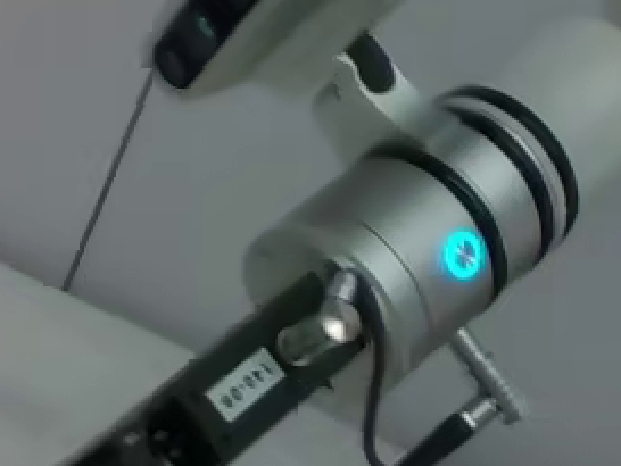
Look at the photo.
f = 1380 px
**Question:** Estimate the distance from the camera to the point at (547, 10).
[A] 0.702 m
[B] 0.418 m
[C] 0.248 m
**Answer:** [A] 0.702 m

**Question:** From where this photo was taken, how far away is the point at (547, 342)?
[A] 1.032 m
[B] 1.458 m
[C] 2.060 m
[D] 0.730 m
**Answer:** [D] 0.730 m

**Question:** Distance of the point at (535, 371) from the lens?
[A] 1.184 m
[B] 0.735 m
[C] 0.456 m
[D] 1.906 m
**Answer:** [B] 0.735 m

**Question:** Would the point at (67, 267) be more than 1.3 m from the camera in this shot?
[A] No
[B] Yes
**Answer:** [A] No

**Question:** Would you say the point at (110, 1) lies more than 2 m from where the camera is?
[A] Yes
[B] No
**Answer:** [B] No

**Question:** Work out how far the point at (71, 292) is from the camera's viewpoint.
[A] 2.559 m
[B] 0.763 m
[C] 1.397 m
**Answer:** [B] 0.763 m

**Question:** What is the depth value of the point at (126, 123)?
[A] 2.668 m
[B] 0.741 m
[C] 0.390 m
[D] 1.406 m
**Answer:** [B] 0.741 m

